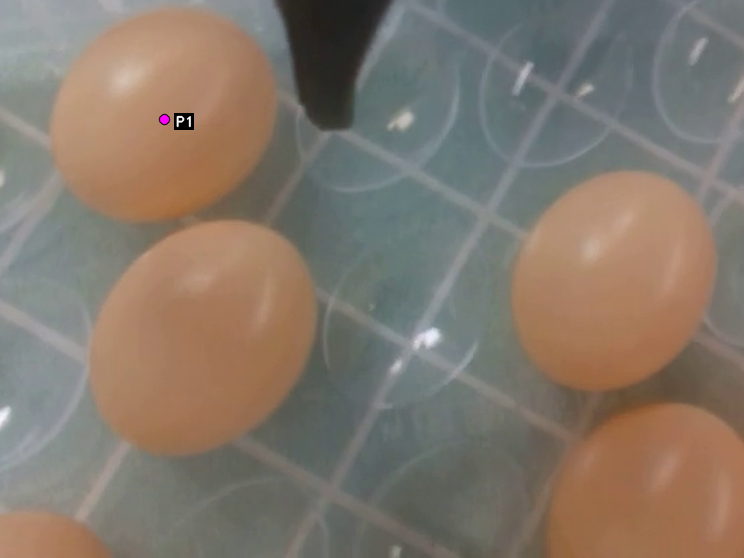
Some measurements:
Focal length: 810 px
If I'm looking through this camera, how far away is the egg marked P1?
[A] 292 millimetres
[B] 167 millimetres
[B]

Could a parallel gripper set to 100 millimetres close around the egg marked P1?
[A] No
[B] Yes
[B]

